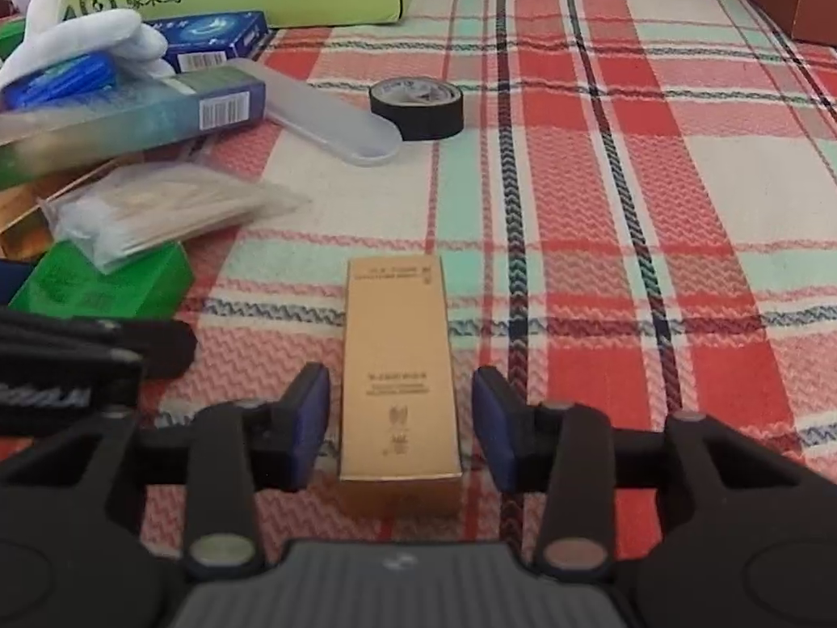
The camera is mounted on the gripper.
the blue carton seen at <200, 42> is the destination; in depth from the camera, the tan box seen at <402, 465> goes farther
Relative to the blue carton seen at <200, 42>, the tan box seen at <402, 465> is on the right in the image.
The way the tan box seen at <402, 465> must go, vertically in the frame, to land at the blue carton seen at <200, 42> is up.
